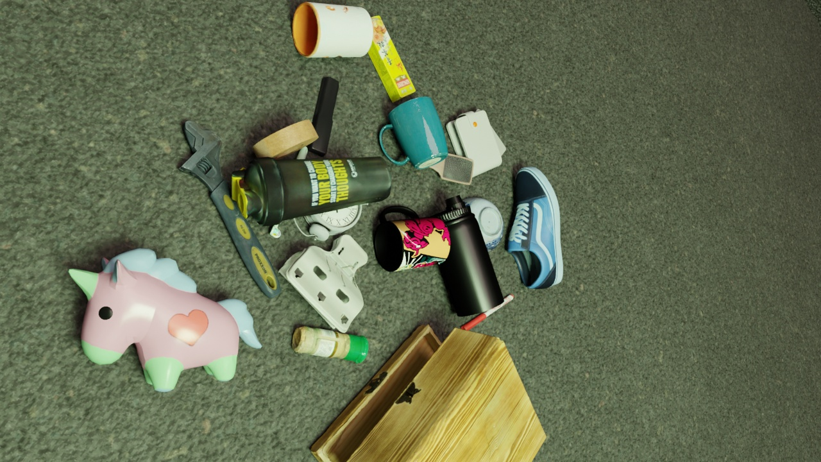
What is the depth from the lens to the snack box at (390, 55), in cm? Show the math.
Edges: (371, 17), (409, 95)
Actual size across the line of sight ≈ 15.3 cm
Size in pixels = √((409 − 371)² + (95 − 17)²) = 87 px
Focal length ≈ 590 px
Distance from the camera = focal length × actual size ÷ size in pixels = 590 × 15.3 ÷ 87 = 103.8 cm
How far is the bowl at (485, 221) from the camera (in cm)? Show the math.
Edges: (468, 197), (494, 248)
Actual size across the line of sight ≈ 10.5 cm
Size in pixels = √((494 − 468)² + (248 − 197)²) = 57 px
Distance from the camera = focal length × actual size ÷ size in pixels = 590 × 10.5 ÷ 57 = 108.7 cm
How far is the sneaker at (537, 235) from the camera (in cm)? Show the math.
Edges: (529, 166), (536, 288)
Actual size across the line of sight ≈ 23.6 cm
Size in pixels = √((536 − 529)² + (288 − 166)²) = 122 px
Distance from the camera = focal length × actual size ÷ size in pixels = 590 × 23.6 ÷ 122 = 114.1 cm
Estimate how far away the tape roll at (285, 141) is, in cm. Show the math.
Edges: (255, 156), (314, 127)
Actual size across the line of sight ≈ 9.5 cm
Size in pixels = √((314 − 255)² + (156 − 127)²) = 66 px
Distance from the camera = focal length × actual size ÷ size in pixels = 590 × 9.5 ÷ 66 = 84.9 cm
